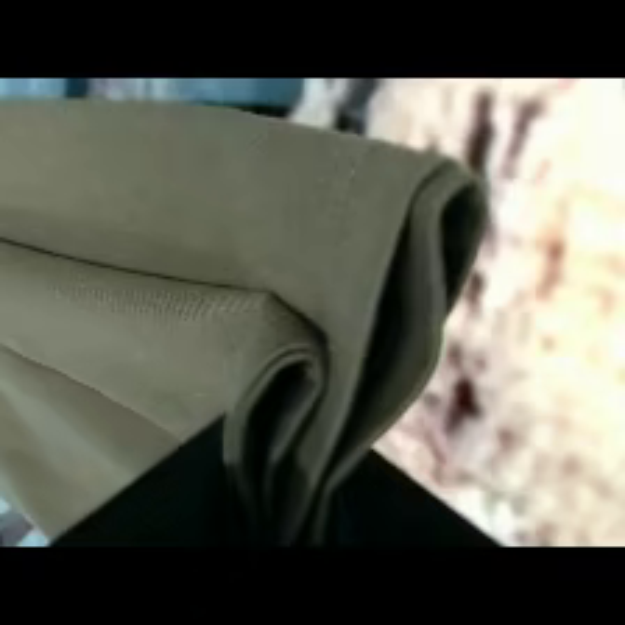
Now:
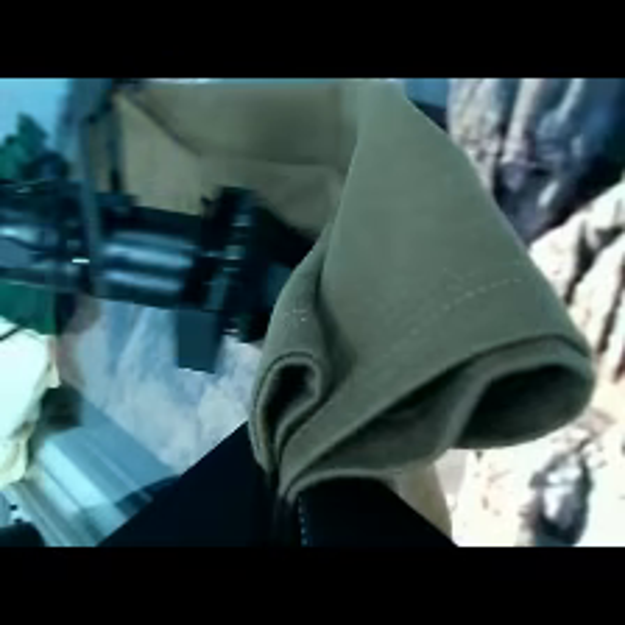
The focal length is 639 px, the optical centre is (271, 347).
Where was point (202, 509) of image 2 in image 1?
on the gripper
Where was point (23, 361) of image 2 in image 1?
out of view
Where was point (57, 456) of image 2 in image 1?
out of view
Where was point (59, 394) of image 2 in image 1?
out of view
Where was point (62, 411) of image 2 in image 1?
out of view
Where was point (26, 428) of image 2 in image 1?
out of view
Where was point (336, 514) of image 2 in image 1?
on the gripper
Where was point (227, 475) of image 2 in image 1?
on the gripper
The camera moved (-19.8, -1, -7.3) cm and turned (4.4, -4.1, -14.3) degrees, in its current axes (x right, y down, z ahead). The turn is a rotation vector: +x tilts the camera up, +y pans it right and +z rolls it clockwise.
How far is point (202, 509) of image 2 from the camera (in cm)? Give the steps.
Same point in image 1: it moves with the camera, so can't triangulate
Depth by eye ~ 13.5 cm
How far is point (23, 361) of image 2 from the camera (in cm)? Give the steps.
Same point in image 1: out of view, so can't triangulate
Depth by eye ~ 75.5 cm
